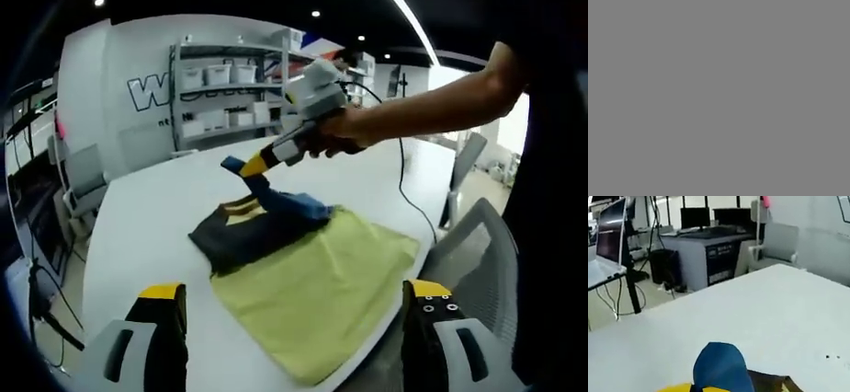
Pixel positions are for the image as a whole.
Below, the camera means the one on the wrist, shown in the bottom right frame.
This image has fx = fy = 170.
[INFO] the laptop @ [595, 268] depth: 21.3 inches
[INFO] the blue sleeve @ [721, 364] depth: 4.6 inches
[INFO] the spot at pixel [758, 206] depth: 88.3 inches
